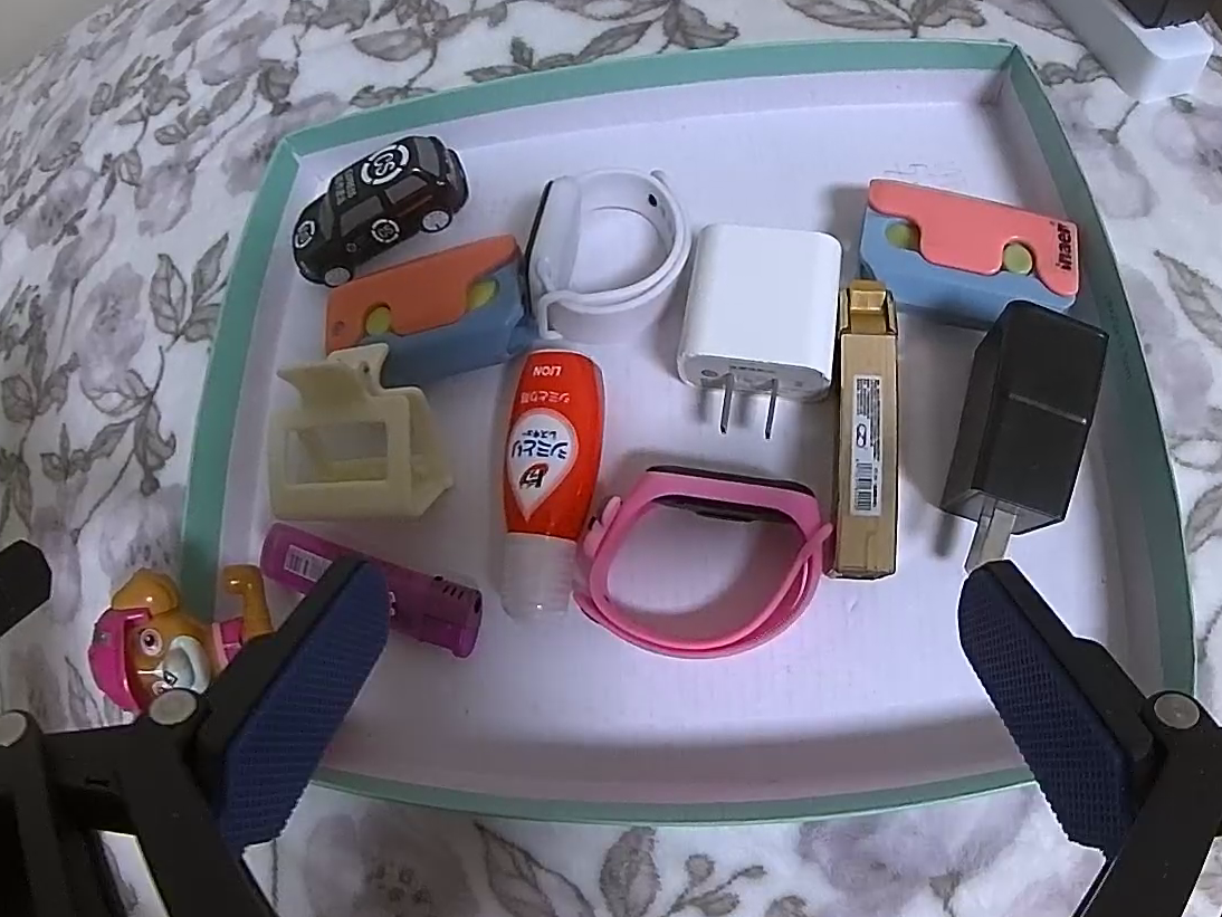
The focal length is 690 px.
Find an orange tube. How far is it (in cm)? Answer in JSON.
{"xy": [551, 468], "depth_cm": 18.3}
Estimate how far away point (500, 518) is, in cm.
19.9
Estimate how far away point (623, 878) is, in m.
0.15
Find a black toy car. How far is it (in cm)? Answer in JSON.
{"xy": [380, 208], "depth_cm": 22.6}
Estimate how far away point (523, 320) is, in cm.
20.6
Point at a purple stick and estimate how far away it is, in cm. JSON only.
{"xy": [422, 596], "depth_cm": 18.1}
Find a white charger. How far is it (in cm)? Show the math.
Location: (760, 314)
Endpoints: (752, 394), (768, 228)
Apparent size = sqrt((768 - 752)**2 + (394 - 228)**2) = 167 px
True size ~ 4.7 cm
Distance = focal length * true size / apparent size = 690 * 4.7 / 167 = 19.4 cm
